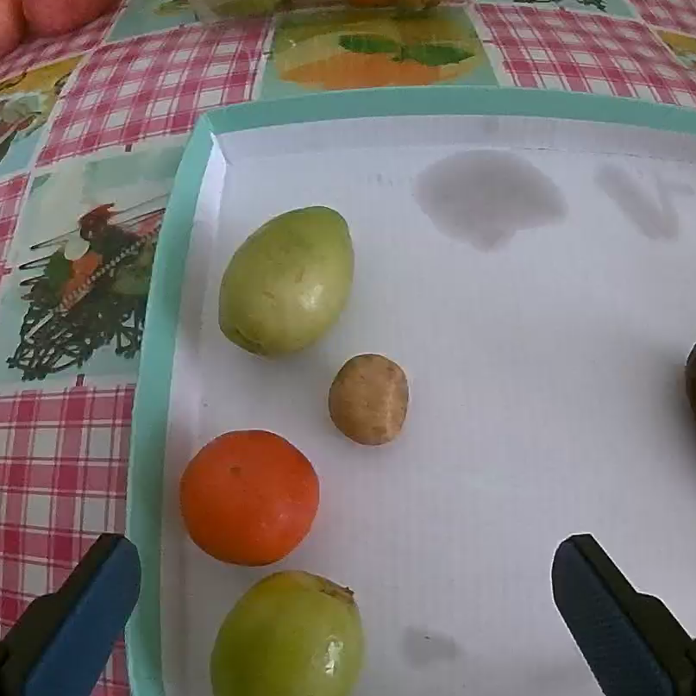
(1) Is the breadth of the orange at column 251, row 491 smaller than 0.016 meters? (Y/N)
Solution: N
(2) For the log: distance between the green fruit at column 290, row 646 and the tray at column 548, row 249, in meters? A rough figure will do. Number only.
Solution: 0.16
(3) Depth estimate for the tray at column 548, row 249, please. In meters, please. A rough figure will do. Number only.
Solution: 0.18
